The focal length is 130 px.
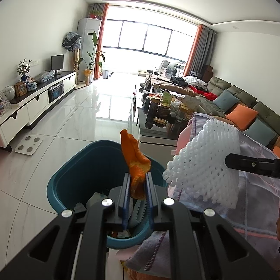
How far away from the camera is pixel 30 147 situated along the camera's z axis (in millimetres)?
1011

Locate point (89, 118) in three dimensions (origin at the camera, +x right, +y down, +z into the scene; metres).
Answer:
(-0.667, -0.285, 1.647)

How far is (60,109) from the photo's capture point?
1.701 meters

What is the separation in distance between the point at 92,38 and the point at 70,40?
1.844ft

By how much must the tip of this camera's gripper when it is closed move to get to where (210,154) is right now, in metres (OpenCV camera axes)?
(0.091, -0.020, 0.021)

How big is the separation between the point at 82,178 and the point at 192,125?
0.337 meters

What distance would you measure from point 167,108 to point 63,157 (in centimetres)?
99.8

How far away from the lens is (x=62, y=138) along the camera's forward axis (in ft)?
4.023

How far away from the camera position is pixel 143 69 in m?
4.244

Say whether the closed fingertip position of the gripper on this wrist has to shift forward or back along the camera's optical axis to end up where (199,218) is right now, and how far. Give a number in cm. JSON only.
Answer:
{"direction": "back", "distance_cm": 6.3}

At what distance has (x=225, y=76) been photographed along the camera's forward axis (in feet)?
7.781

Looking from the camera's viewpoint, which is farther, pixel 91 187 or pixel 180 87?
pixel 180 87

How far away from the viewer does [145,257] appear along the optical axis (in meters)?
0.096

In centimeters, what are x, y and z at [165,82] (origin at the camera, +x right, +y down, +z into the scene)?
(51.4, -114.7, 242.4)

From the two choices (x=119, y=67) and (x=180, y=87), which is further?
(x=119, y=67)

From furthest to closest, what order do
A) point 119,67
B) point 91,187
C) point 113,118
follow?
point 119,67
point 113,118
point 91,187

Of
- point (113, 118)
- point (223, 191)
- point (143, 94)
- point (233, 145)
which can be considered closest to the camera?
point (223, 191)

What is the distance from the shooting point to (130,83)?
11.040 feet

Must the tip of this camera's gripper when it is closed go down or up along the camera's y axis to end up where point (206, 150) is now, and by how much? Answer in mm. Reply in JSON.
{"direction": "up", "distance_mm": 25}

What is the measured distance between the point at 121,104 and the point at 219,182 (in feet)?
7.119

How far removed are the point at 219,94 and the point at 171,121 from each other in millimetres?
1814

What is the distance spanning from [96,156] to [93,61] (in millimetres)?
3228

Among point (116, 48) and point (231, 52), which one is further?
point (116, 48)

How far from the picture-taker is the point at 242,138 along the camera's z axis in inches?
14.21

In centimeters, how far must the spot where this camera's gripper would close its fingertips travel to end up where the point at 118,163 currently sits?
19.2

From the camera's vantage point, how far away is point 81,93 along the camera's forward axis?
233.4cm

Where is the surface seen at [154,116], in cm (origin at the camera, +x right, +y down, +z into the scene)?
(11.9, -19.8, 109.3)
